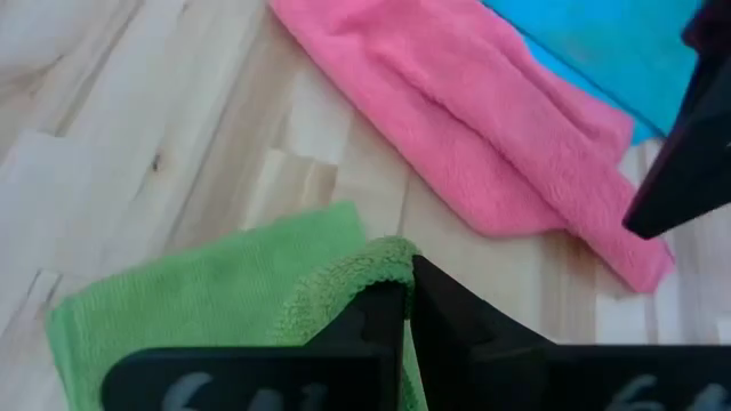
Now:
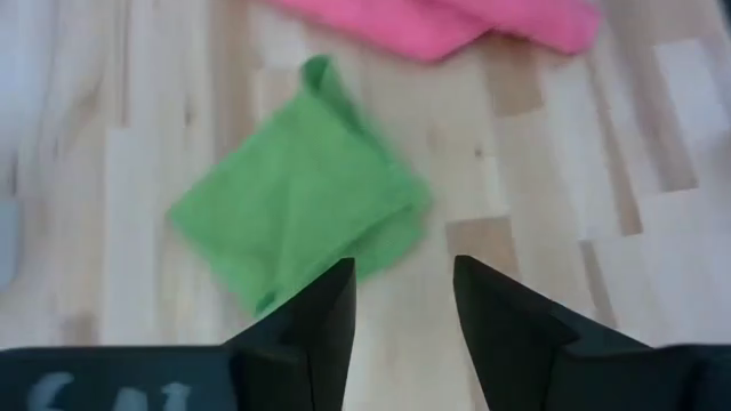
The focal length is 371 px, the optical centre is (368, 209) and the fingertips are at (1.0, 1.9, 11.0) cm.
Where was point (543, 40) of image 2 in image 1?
[613, 266]
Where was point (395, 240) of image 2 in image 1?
out of view
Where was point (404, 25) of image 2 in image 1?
[473, 182]
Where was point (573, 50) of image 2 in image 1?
[639, 290]
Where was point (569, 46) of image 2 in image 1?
[636, 285]
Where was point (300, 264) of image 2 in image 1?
out of view
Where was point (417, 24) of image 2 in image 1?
[487, 185]
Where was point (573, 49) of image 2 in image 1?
[639, 289]
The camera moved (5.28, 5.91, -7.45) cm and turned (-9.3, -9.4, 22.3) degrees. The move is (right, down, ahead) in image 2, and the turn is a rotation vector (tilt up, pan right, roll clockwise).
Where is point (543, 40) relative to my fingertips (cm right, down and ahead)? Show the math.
Match in image 1: (613, 266)
Lens distortion: small
Corrected for the turn = (613, 266) rotated by (9.3, 9.4, -22.3) degrees = (706, 86)
Parallax in x = 706 − 543 = 163 px
Pixels from centre = 706 − 368 = 338 px
Depth = (focal length × move right − pixels from centre × move ahead) ÷ parallax = (371 × 5.28 − 338 × (-7.45)) ÷ 163 = (1958.88 − (-2518.1)) ÷ 163 = 4476.98 ÷ 163 = 27.5 cm
Right of the camera ≈ 13.1 cm
Down from the camera ≈ -12.7 cm
Offset = (right, down, depth) − fingertips = (13.1, -12.7, 27.5) − (1.0, 1.9, 11.0) = (12.1, -14.6, 16.5) cm
Between the fingers? no
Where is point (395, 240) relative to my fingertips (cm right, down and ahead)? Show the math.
Match in image 1: out of view, so can't triangulate
Depth by eye ≈ 26.4 cm
Right of the camera = (x − centre x) × depth ÷ focal length = (395 − 368) × 26.4 ÷ 371 = 1.9 cm
Down from the camera = (y − centre y) × depth ÷ focal length = (240 − 209) × 26.4 ÷ 371 = 2.2 cm
Offset = (right, down, depth) − fingertips = (1.9, 2.2, 26.4) − (1.0, 1.9, 11.0) = (0.9, 0.3, 15.4) cm
Between the fingers? no
